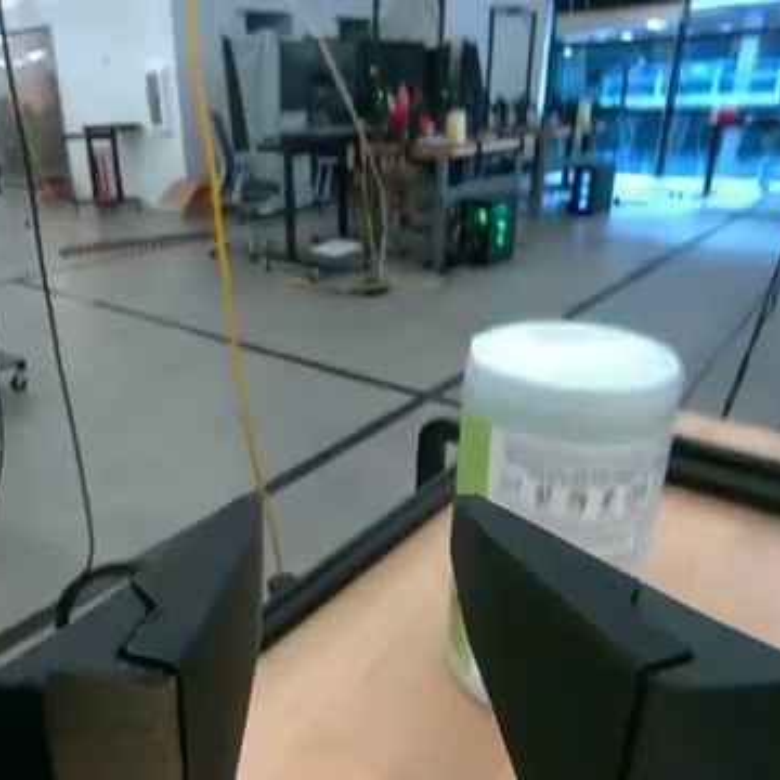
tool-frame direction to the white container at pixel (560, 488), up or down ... down
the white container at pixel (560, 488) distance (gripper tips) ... 26 cm
